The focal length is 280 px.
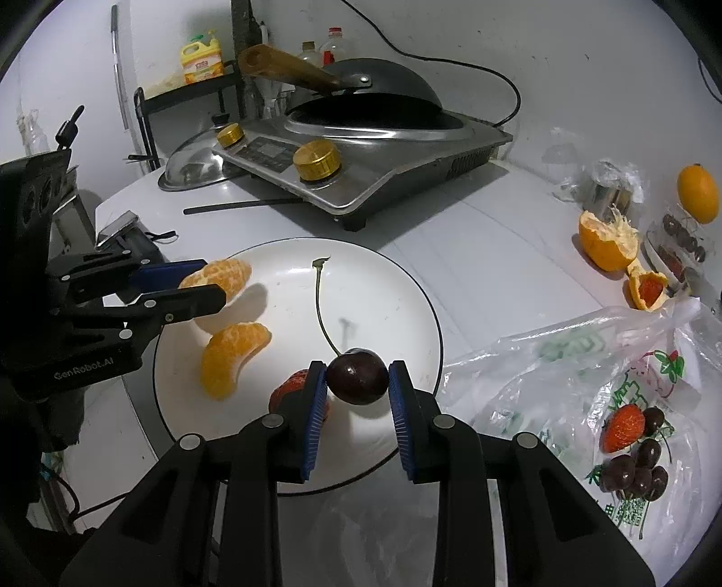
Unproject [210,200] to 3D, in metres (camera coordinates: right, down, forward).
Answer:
(-0.218, -0.143, 0.356)

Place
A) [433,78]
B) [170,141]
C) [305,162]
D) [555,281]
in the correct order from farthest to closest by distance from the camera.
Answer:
[170,141], [433,78], [555,281], [305,162]

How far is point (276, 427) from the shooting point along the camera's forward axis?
7.4 cm

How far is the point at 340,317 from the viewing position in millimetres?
198

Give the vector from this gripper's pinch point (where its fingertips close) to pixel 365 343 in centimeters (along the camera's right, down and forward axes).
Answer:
(0.4, -0.5, 5.4)

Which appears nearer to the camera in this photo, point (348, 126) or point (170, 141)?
point (348, 126)

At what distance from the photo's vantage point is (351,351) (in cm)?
12.0

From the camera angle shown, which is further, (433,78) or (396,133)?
(433,78)

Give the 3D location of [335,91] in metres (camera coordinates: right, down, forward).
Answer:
(-0.030, -0.296, 0.324)

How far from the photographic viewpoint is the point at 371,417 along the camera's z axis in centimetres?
14.5

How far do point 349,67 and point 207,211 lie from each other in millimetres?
316

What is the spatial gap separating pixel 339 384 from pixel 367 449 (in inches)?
1.70

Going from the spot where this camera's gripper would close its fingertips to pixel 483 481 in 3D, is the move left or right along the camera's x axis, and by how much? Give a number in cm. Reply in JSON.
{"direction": "right", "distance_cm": 3.0}

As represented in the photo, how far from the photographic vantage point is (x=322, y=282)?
0.215 meters

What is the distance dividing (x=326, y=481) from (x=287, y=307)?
0.430 ft

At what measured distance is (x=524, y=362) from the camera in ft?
0.482

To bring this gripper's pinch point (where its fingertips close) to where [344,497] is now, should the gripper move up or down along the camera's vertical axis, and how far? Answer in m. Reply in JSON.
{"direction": "down", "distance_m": 0.072}

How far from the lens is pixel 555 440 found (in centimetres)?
13.2

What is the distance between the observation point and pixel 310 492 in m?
0.099

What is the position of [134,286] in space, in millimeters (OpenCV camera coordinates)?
(-146, -6, 138)

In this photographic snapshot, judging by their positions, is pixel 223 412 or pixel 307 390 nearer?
pixel 307 390

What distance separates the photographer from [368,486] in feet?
0.410

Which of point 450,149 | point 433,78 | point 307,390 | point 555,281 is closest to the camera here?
point 307,390

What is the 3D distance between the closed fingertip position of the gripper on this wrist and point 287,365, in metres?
0.063

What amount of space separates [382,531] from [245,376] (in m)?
0.126

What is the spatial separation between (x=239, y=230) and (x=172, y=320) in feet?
0.626
